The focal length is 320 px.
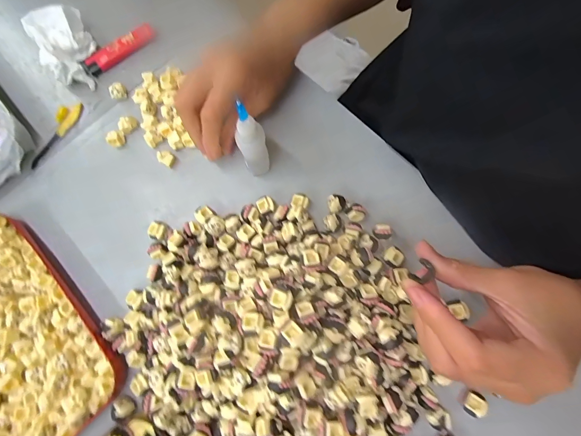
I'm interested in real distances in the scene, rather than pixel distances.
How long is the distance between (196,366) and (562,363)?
0.688 ft

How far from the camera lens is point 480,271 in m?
0.198

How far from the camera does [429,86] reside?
0.240m

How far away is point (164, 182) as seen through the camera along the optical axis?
30.4 cm

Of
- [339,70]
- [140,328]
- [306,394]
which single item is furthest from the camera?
[339,70]

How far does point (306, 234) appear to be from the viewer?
0.875 feet

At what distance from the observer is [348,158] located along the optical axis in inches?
11.91

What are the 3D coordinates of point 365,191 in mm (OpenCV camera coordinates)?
(67, -24, 294)

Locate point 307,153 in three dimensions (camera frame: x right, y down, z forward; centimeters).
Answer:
(1.6, -6.1, 30.6)

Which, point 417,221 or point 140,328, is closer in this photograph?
point 140,328

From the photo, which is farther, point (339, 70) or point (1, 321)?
point (339, 70)

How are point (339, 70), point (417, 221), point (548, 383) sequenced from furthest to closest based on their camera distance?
1. point (339, 70)
2. point (417, 221)
3. point (548, 383)

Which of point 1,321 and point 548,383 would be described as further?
point 1,321

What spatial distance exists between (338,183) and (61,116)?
28.3cm

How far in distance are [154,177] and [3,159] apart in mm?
131

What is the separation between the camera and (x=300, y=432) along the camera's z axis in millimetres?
218

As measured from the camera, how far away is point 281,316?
219 mm

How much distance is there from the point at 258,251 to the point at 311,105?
0.494 ft

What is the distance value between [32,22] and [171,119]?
17.8cm

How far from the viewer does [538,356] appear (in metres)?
0.163

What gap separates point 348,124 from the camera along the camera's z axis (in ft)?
1.015

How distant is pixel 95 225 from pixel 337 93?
1.979 ft

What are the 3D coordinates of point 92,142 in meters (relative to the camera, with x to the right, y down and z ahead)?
(-0.195, -0.074, 0.312)
